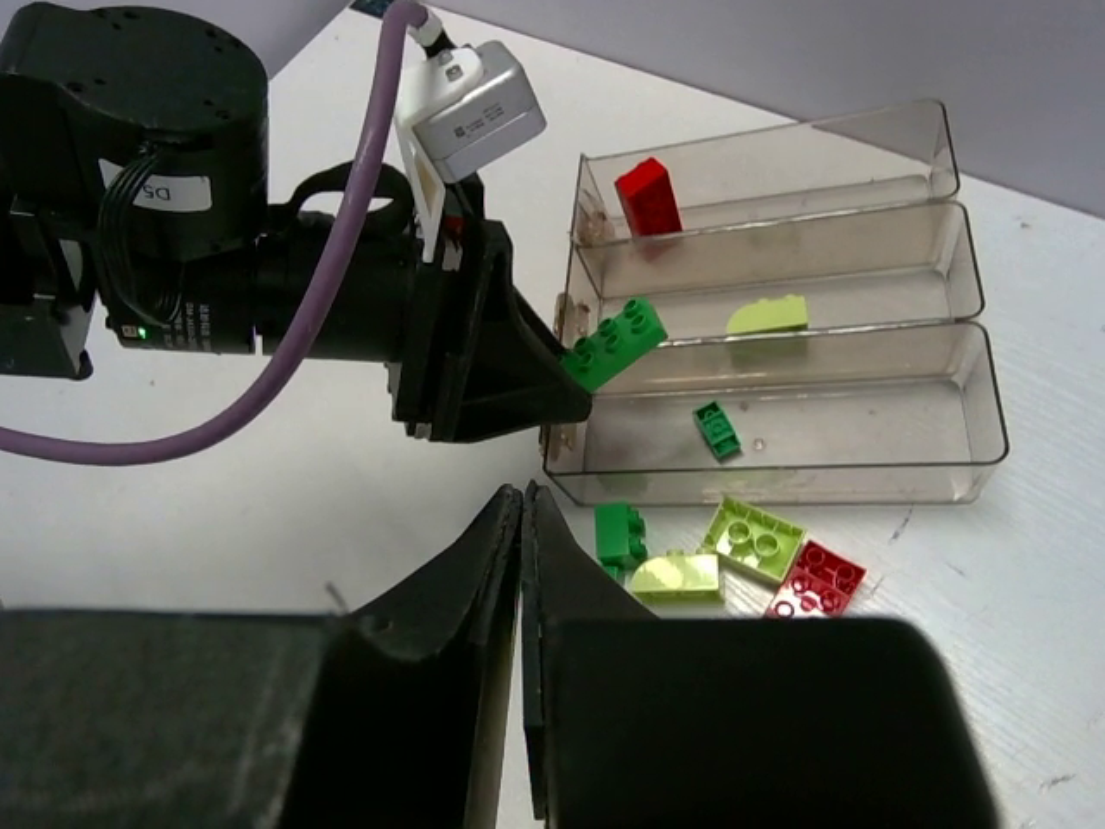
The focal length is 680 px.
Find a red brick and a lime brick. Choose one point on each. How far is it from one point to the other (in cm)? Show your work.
Red brick: pixel (646, 196), depth ≈ 44.9 cm
Lime brick: pixel (765, 315), depth ≈ 40.6 cm
Offset across the image ≈ 10.8 cm
Depth offset = 44.9 − 40.6 = 4.3 cm
Distance = √(offset across the image² + depth offset²) = √(10.8² + 4.3²) = 11.6 cm
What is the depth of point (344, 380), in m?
0.542
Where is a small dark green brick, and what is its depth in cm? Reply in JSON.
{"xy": [715, 430], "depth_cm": 40.0}
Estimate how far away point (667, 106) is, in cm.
55.9
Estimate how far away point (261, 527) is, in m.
0.505
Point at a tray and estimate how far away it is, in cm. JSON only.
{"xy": [974, 406], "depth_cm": 35.2}
